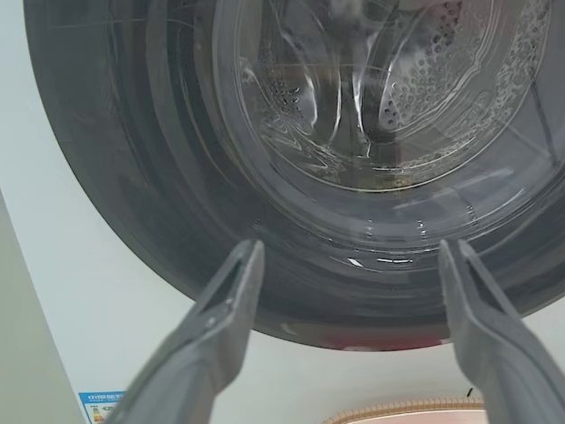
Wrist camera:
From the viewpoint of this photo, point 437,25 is 36.7 cm away.
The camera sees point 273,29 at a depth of 36.3 cm.
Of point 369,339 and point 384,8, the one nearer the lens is point 384,8.
